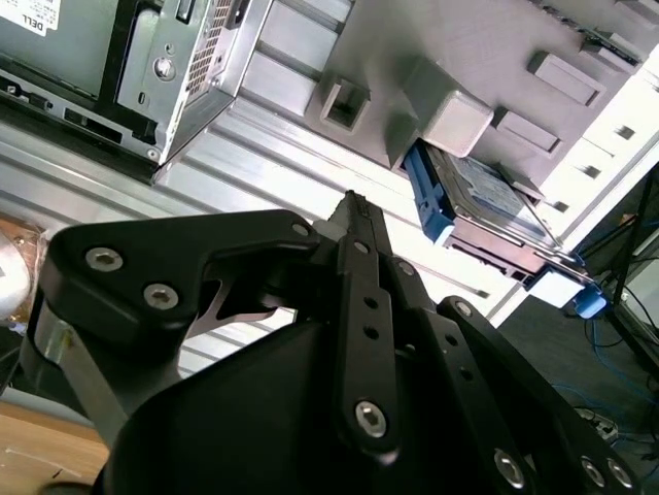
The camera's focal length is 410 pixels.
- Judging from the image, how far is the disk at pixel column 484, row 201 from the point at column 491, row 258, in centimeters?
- 4.2 centimeters
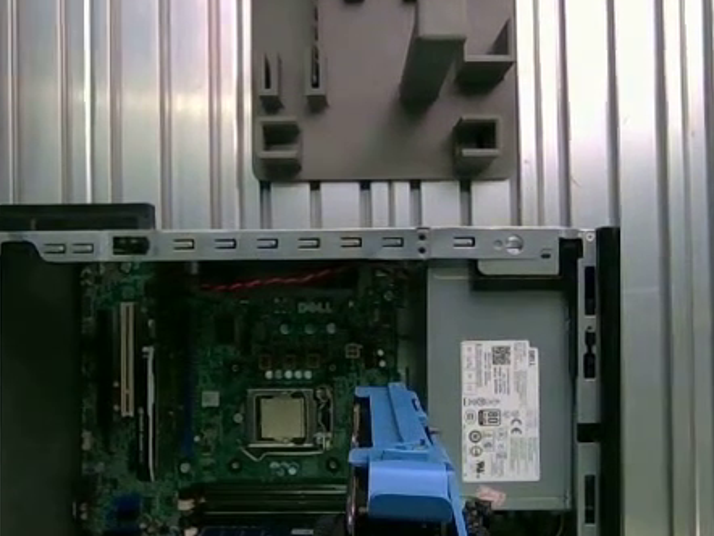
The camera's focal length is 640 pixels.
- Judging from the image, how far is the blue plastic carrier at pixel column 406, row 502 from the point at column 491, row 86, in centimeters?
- 43.0 centimeters
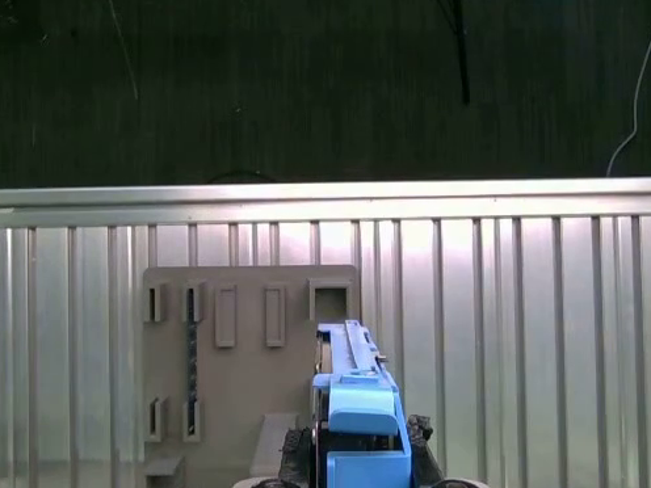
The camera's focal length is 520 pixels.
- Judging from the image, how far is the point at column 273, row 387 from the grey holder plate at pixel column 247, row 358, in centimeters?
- 3.7 centimeters
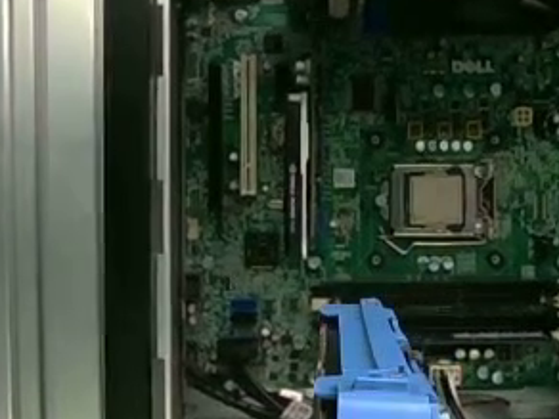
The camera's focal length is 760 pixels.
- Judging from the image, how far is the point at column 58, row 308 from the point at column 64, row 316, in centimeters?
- 0.6 centimeters
